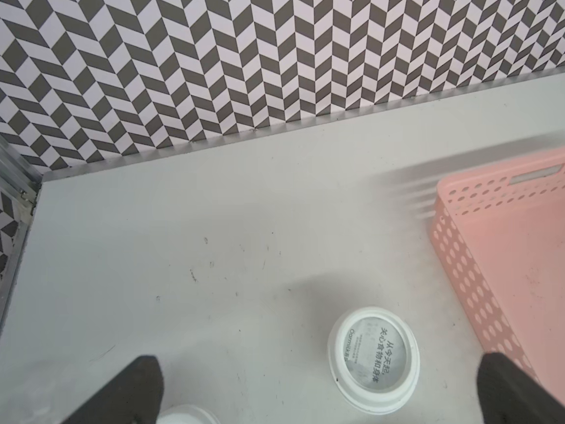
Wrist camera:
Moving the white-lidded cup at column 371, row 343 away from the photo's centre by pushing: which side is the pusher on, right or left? left
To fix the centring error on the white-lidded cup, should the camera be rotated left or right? right
